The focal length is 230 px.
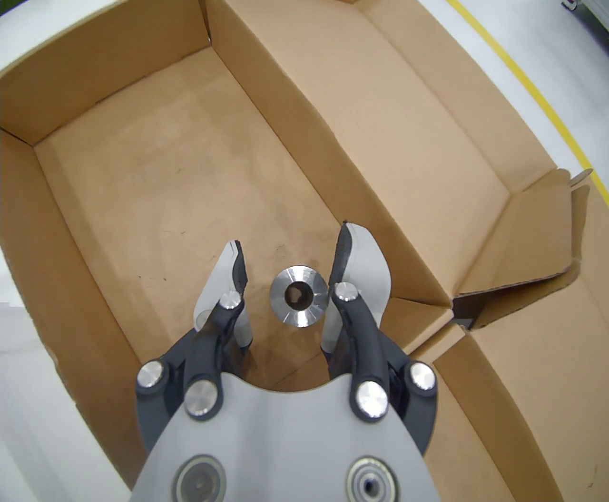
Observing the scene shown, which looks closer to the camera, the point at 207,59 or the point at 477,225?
the point at 477,225

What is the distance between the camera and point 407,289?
0.535 ft

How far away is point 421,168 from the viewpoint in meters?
0.17

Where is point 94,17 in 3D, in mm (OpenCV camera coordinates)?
(-150, -168, 150)

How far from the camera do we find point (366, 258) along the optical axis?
100mm

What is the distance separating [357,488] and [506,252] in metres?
0.17

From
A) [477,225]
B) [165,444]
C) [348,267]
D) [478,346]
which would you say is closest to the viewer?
[165,444]

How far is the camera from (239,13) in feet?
0.52

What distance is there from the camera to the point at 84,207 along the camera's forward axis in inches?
7.57

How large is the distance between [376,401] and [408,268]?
0.11 metres

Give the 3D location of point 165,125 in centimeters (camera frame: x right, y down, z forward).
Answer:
(-12.0, -10.8, 20.7)

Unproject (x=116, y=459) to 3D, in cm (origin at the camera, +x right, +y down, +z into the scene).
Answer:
(-9.8, 12.0, 11.3)

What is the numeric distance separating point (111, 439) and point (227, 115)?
0.825 feet

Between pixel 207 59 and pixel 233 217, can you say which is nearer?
pixel 233 217

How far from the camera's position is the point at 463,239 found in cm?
15.5

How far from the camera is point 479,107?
237 mm

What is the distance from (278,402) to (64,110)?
29.2 cm

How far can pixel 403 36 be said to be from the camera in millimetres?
250

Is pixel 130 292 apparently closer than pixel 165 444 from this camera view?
No

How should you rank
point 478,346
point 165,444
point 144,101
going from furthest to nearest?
point 144,101
point 478,346
point 165,444

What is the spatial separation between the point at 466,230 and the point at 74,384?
0.27 meters

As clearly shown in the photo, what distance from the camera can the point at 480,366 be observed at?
0.444 ft

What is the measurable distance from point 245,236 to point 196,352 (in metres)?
0.13
